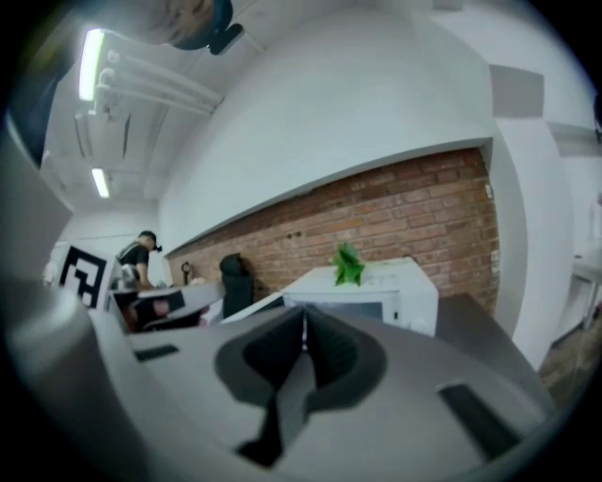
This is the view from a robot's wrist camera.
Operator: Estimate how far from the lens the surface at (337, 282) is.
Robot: 0.412 m
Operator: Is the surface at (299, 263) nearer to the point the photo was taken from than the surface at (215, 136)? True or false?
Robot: true
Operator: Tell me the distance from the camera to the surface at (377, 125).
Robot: 0.459 m
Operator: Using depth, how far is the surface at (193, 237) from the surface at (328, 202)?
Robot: 1.608 m
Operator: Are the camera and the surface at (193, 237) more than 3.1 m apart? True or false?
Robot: false
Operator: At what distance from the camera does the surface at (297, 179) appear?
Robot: 0.667 m
